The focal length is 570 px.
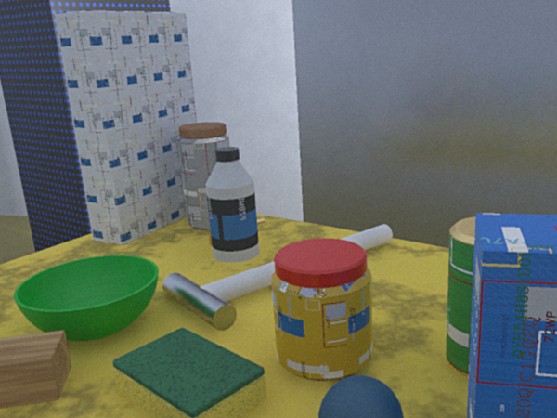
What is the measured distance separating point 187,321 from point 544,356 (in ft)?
1.20

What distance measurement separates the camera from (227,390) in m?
0.42

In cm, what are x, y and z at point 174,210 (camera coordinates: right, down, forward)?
(-16.2, 0.2, 90.6)

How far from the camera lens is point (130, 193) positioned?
0.82 m

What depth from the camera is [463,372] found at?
0.45 m

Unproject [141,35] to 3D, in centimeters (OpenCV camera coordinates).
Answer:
(-19.0, -24.2, 81.0)

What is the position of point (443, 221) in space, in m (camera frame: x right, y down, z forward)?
(0.328, 0.025, 1.108)

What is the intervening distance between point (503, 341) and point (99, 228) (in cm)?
64.7

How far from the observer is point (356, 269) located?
1.467 feet

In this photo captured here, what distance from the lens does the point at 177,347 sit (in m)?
0.48

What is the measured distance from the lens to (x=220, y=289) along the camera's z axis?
1.985 feet

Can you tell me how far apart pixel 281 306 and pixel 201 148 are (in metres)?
0.41

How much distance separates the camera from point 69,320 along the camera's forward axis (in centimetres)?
51.7

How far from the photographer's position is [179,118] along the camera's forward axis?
895mm

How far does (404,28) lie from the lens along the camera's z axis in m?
1.05
